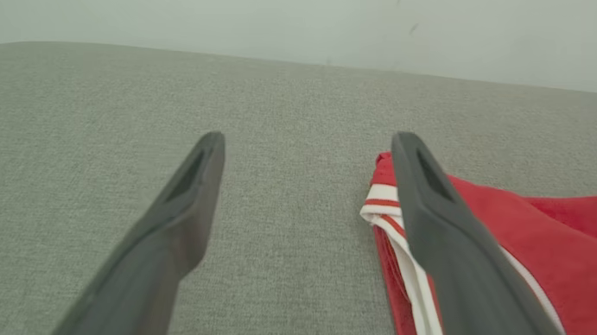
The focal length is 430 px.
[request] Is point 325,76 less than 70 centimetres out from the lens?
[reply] yes
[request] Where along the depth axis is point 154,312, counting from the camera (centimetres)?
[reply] It's 7 centimetres away.
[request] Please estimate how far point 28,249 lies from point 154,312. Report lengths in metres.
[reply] roughly 0.19 metres
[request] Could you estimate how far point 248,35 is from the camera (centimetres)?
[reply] Roughly 59 centimetres.
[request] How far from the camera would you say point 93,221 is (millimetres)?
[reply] Its depth is about 242 millimetres.
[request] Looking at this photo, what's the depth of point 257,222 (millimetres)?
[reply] Around 252 millimetres.
